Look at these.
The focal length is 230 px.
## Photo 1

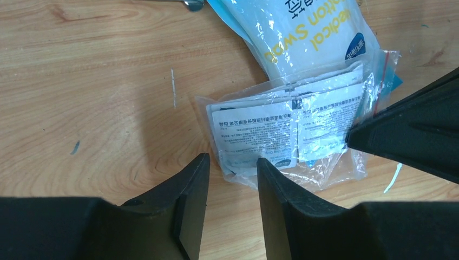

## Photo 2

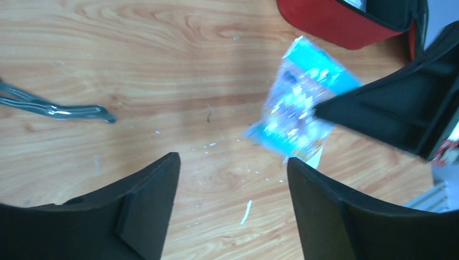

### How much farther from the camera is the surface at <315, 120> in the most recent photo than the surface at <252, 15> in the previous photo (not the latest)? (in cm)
7.8 centimetres.

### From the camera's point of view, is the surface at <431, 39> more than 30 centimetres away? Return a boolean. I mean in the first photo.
False

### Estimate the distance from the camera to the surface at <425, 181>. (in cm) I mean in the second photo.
57.0 centimetres.

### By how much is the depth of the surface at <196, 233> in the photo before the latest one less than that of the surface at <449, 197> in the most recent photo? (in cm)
51.3 centimetres.

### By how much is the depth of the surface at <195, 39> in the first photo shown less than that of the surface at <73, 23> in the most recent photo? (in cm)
9.8 centimetres.

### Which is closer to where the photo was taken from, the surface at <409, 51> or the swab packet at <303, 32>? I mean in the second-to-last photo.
The swab packet at <303, 32>.

